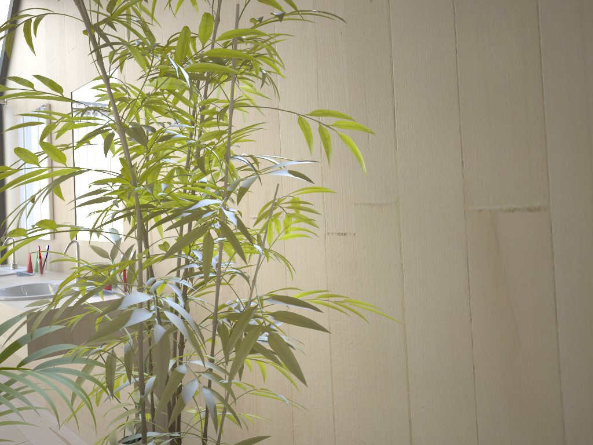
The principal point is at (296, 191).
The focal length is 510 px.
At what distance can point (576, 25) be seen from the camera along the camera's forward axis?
977mm

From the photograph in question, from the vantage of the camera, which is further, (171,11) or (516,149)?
(171,11)

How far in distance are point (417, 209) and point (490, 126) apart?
0.26m

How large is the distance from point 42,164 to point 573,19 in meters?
3.22

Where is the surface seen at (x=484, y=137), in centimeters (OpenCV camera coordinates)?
(41, -12, 112)

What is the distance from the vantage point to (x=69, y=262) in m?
3.06

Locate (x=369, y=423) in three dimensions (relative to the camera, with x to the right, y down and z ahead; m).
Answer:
(0.20, 0.62, 1.37)

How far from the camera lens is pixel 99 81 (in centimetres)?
270

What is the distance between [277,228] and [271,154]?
2.17ft

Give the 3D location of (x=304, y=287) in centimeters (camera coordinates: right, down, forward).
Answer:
(2, 29, 155)

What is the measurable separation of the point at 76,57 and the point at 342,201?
219cm

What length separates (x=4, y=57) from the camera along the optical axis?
395 centimetres

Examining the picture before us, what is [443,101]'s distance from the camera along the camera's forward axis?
3.90 ft

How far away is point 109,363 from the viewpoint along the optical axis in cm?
97

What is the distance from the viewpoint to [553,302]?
1.02m

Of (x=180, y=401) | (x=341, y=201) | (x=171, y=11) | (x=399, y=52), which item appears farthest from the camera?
(x=171, y=11)

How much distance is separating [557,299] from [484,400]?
29 centimetres

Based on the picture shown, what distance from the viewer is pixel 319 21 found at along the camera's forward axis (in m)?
1.48

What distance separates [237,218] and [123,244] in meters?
1.83

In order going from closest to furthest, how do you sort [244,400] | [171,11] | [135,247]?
[244,400]
[171,11]
[135,247]

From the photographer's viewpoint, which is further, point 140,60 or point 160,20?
point 160,20

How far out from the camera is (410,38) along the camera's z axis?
1.25 m
